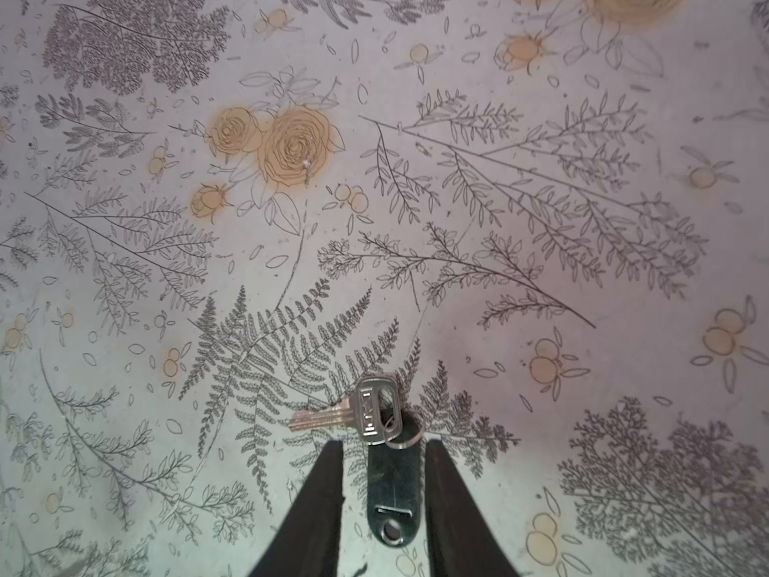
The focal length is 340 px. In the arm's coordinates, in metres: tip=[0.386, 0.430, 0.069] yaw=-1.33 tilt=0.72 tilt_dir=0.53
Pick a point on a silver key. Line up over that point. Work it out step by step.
Silver key: pixel (360, 413)
Going straight down, the gripper lands at: (408, 424)
Error right in the picture ~ -0.022 m
Error up in the picture ~ 0.003 m
Picture right, in the arm's axes = (cos(yaw), sin(yaw)) = (cos(-1.33), sin(-1.33)) = (0.238, -0.971)
Picture up, in the arm's axes = (-sin(yaw), cos(yaw)) = (0.971, 0.238)
Move = error right * picture right + error up * picture up = -0.022 * (0.238, -0.971) + 0.003 * (0.971, 0.238) = (-0.002, 0.022) m
Target = tip + move = (0.386, 0.430) + (-0.002, 0.022) = (0.384, 0.452) m
Distance to move = sqrt((-0.002)**2 + 0.022**2) = 0.022 m
Lined up already (within 0.02 m)? 0.022 >= 0.02, so no
